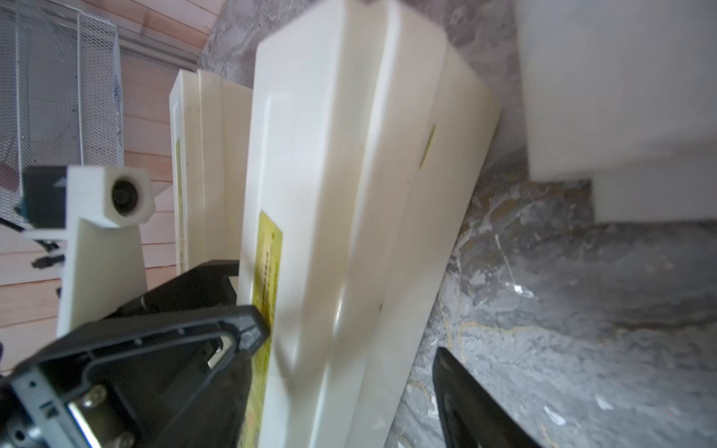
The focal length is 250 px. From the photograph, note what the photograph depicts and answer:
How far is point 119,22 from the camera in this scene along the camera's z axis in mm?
495

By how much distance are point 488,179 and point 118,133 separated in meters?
0.619

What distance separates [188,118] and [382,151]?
8.78 inches

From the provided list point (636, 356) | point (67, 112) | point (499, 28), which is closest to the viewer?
point (636, 356)

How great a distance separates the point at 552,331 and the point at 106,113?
26.62 inches

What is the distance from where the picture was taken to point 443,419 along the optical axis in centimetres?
8.7

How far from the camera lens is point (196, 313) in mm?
110

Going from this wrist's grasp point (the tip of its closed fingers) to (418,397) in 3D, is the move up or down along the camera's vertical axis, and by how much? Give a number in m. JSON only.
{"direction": "down", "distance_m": 0.056}

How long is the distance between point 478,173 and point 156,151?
659mm

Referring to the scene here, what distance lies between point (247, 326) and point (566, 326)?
0.446 ft

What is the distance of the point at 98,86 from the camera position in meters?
0.460

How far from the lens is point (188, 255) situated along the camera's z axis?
23.1 cm

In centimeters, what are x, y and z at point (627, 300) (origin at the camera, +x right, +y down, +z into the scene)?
(10.5, 2.7, 9.3)

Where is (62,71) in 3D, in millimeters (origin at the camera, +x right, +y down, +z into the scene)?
(-490, -242, 435)

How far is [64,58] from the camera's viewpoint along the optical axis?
0.435m

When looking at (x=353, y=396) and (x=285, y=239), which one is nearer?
(x=285, y=239)

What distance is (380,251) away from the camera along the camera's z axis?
9.6 centimetres

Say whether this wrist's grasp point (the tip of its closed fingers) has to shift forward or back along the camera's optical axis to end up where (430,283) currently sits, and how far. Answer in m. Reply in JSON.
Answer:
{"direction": "forward", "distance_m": 0.042}

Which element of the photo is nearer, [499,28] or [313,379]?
[313,379]

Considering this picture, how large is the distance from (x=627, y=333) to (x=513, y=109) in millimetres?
94

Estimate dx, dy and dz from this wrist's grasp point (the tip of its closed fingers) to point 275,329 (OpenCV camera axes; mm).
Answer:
(-29, -9, 8)

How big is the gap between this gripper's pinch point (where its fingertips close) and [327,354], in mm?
8

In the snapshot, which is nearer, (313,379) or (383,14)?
(383,14)

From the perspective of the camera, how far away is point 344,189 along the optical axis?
79 mm

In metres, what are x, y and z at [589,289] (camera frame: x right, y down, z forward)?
(0.098, 0.026, 0.100)

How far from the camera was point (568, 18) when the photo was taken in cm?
6.4

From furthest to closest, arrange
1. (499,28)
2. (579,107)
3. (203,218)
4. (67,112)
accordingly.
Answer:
(67,112) > (203,218) > (499,28) > (579,107)
